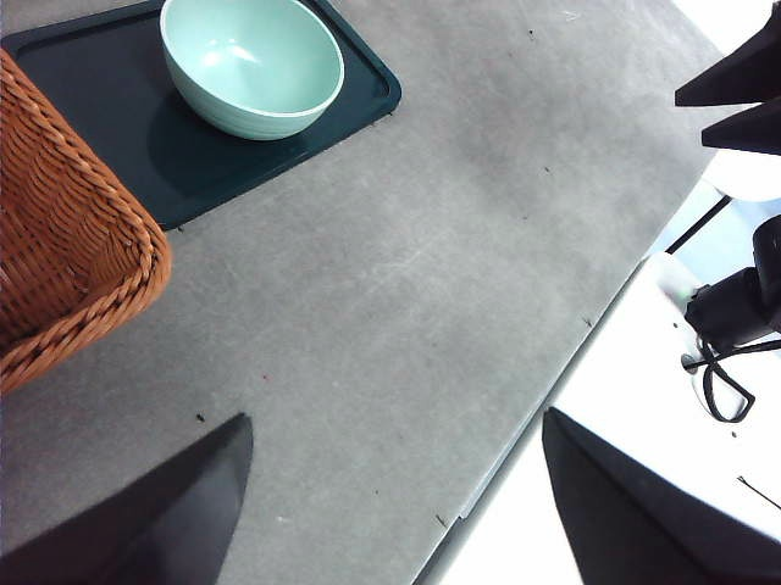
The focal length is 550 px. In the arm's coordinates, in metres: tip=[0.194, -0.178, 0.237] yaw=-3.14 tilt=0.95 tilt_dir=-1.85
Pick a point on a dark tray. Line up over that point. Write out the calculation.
Dark tray: pixel (99, 66)
Where the gripper would land: (258, 546)
Offset right in the image ≈ -0.148 m
Offset up in the image ≈ 0.293 m
Image right, in the arm's axes = (cos(yaw), sin(yaw)) = (cos(-3.14), sin(-3.14)) = (-1.000, -0.002)
Image up, in the arm's axes = (-sin(yaw), cos(yaw)) = (0.002, -1.000)
Move = offset right · image right + offset up · image up = -0.148 · (-1.000, -0.002) + 0.293 · (0.002, -1.000) = (0.149, -0.293) m
Target = tip + move = (0.194, -0.178) + (0.149, -0.293) = (0.343, -0.471) m
Distance to move = √(0.149² + (-0.293)²) = 0.329 m
Lined up already (within 0.02 m)? 0.329 ≥ 0.02, so no
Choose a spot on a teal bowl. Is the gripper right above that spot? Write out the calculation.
Teal bowl: pixel (256, 66)
Where the gripper would land: (258, 546)
Offset right in the image ≈ -0.047 m
Offset up in the image ≈ 0.337 m
Image right, in the arm's axes = (cos(yaw), sin(yaw)) = (cos(-3.14), sin(-3.14)) = (-1.000, -0.002)
Image up, in the arm's axes = (-sin(yaw), cos(yaw)) = (0.002, -1.000)
Move = offset right · image right + offset up · image up = -0.047 · (-1.000, -0.002) + 0.337 · (0.002, -1.000) = (0.048, -0.337) m
Target = tip + move = (0.194, -0.178) + (0.048, -0.337) = (0.242, -0.515) m
Distance to move = √(0.048² + (-0.337)²) = 0.340 m
Lined up (within 0.02 m)? 0.340 ≥ 0.02, so no
